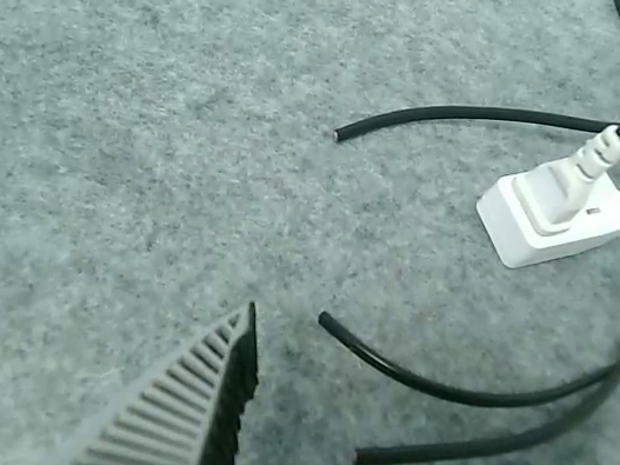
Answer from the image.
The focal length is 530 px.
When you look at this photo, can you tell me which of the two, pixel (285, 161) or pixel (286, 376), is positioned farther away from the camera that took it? Pixel (285, 161).
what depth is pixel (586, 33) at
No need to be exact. 27 cm.
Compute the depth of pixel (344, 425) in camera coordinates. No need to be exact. 16 cm.
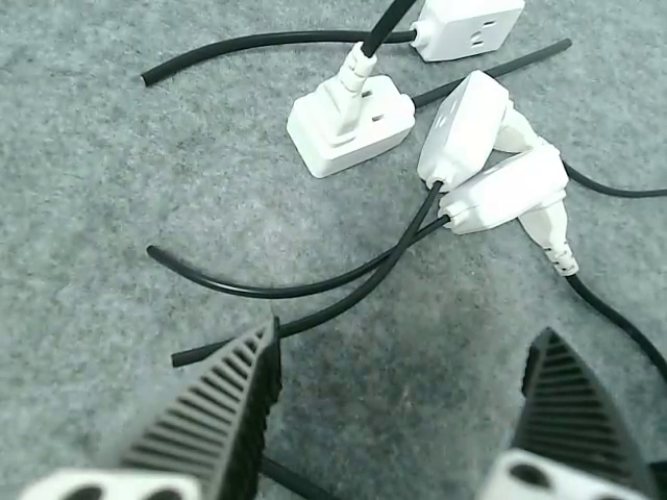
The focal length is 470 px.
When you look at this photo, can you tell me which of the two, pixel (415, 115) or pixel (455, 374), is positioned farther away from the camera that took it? Pixel (415, 115).
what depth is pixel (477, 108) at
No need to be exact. 20 cm.
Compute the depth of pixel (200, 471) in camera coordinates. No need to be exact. 8 cm.
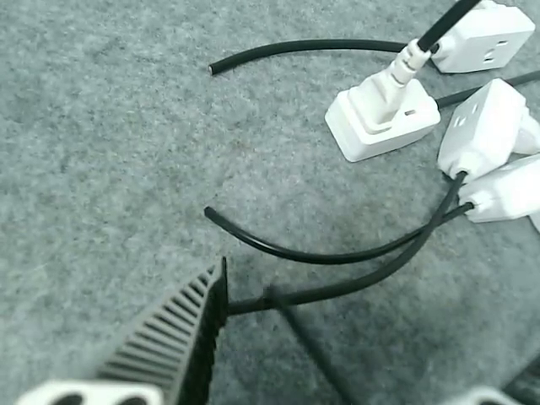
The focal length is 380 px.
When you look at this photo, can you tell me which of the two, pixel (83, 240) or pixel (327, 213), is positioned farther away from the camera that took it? Pixel (327, 213).
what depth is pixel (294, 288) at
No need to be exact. 16 cm.
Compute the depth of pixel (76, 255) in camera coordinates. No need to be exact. 14 cm.
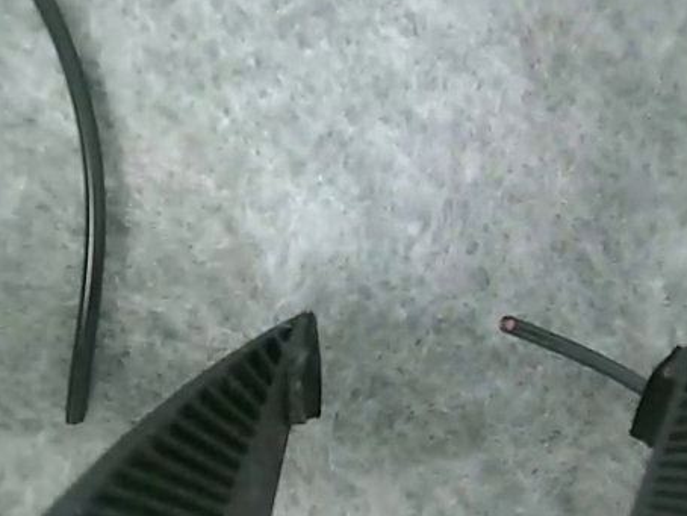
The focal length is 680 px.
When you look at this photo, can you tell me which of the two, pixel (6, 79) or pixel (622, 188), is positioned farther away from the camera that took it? Pixel (622, 188).
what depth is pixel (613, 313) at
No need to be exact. 15 cm.
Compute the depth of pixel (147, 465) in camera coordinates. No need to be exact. 9 cm.
